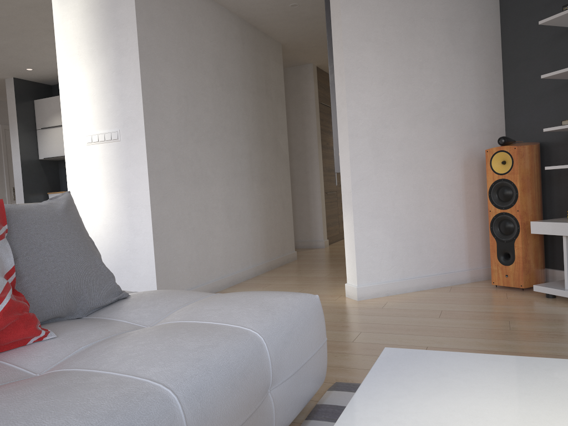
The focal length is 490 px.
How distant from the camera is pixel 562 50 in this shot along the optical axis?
3430 millimetres

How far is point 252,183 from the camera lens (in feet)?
15.8

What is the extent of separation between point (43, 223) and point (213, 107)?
276 centimetres

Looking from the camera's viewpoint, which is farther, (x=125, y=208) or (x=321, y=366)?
(x=125, y=208)

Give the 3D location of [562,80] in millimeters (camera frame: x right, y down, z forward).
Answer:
(1951, -930, 3444)

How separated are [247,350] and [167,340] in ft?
0.69

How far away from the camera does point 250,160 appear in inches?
189

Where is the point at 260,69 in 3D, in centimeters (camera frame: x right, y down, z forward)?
(-24, -150, 511)

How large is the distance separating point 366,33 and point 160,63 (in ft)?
4.89

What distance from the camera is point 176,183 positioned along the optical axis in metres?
3.67

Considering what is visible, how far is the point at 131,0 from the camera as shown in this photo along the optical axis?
3339 millimetres

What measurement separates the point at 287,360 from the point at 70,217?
3.00 feet

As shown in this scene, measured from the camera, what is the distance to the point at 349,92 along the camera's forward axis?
3421 millimetres

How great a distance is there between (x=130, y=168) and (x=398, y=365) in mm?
2858

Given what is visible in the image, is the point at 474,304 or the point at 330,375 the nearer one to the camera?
the point at 330,375

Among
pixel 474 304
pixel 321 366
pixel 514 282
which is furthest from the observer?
pixel 514 282

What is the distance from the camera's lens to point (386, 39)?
139 inches

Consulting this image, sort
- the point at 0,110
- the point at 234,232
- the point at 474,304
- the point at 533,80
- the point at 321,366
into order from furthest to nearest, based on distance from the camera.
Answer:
the point at 0,110 > the point at 234,232 > the point at 533,80 > the point at 474,304 > the point at 321,366

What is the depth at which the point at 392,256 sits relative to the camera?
141 inches

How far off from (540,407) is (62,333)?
1.21m

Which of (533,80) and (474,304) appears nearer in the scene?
(474,304)

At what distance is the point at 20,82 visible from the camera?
643cm

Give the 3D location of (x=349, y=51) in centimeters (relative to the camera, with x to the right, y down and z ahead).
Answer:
(45, -112, 342)
